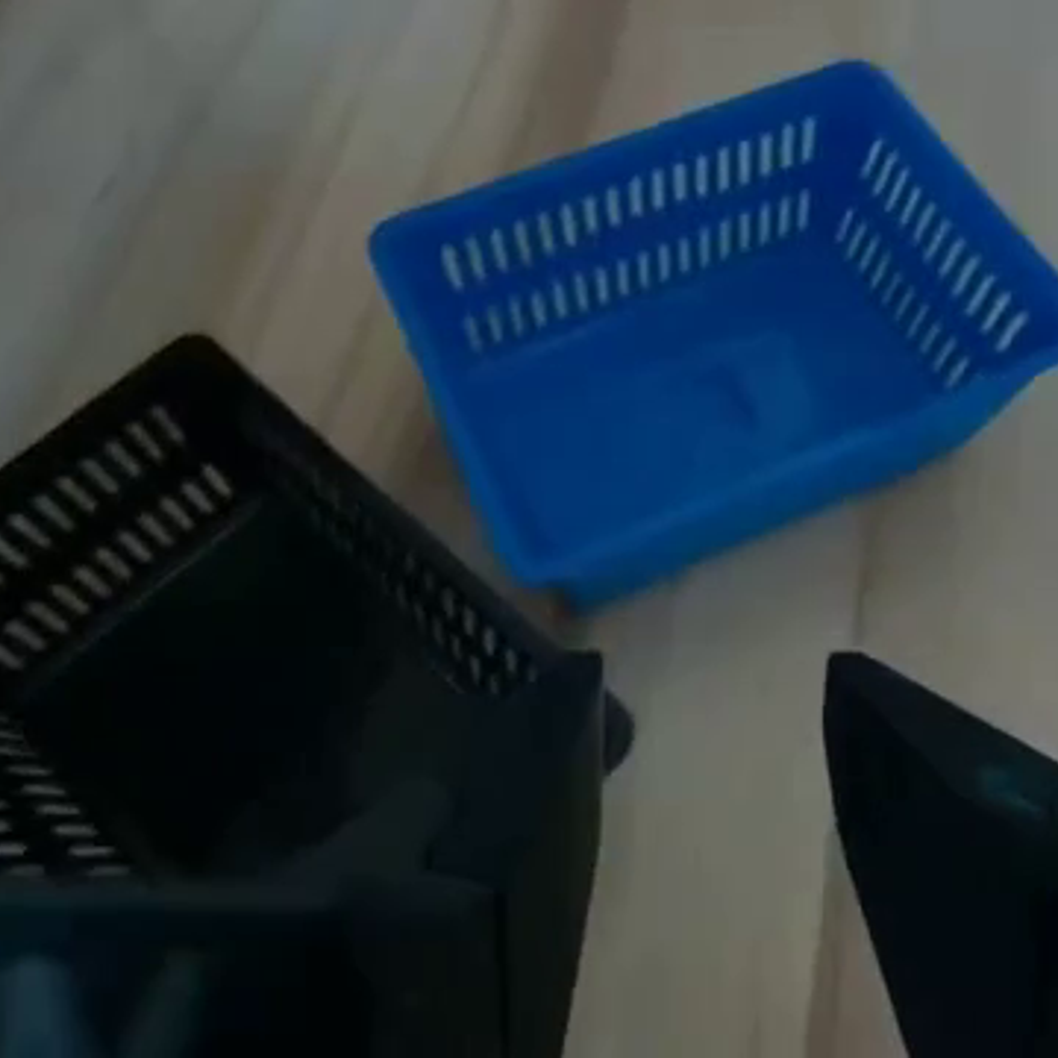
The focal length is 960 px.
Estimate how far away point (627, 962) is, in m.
0.223
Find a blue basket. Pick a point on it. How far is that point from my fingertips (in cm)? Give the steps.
Where the fingertips would meet: pixel (729, 705), depth ≈ 11.0 cm
Blue basket: pixel (730, 310), depth ≈ 30.4 cm
Forward = object depth − fingertip depth = 30.4 − 11.0 = 19.4 cm
Right of the fingertips ≈ 1.8 cm
Down from the fingertips ≈ -9.2 cm
Distance = √(forward² + right² + down²) = √(19.4² + 1.8² + (-9.2)²) = 21.5 cm
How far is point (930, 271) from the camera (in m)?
0.272
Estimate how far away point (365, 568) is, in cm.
25.5
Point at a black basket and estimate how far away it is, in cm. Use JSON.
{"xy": [174, 645], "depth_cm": 25.8}
